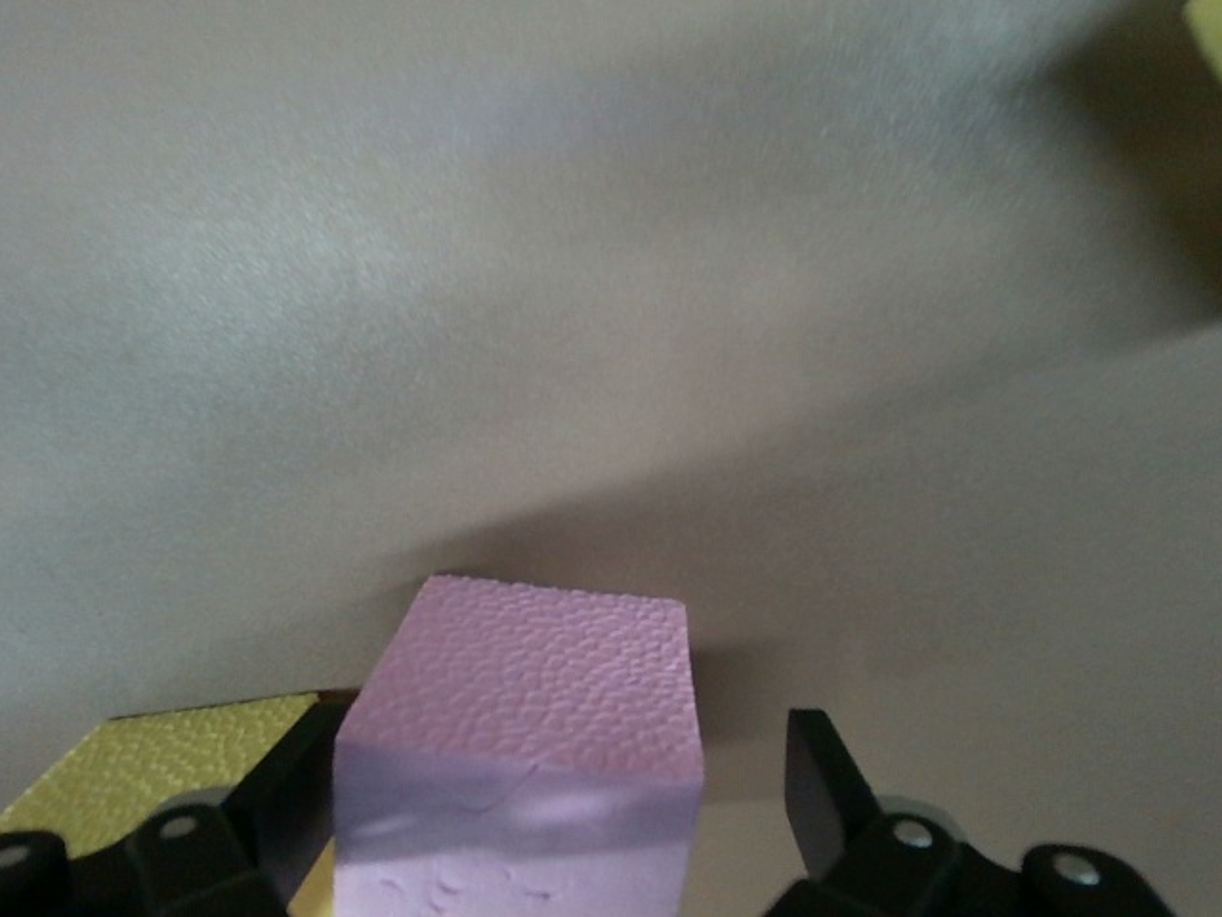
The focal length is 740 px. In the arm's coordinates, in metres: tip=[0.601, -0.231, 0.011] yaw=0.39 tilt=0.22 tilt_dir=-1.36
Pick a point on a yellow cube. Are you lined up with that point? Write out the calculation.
Yellow cube: at (155, 755)
Going straight down, the gripper lands at: (570, 746)
Error right in the picture ≈ -0.098 m
Error up in the picture ≈ -0.005 m
Picture right, in the arm's axes = (cos(yaw), sin(yaw)) = (cos(0.39), sin(0.39)) = (0.925, 0.380)
Picture up, in the arm's axes = (-sin(yaw), cos(yaw)) = (-0.380, 0.925)
Move = error right × picture right + error up × picture up = -0.098 × (0.925, 0.380) + (-0.005) × (-0.380, 0.925) = (-0.089, -0.042) m
New position = tip + move = (0.601, -0.231) + (-0.089, -0.042) = (0.512, -0.273) m
Length of the move = √((-0.089)² + (-0.042)²) = 0.098 m
Lined up (within 0.02 m)? 0.098 ≥ 0.02, so no
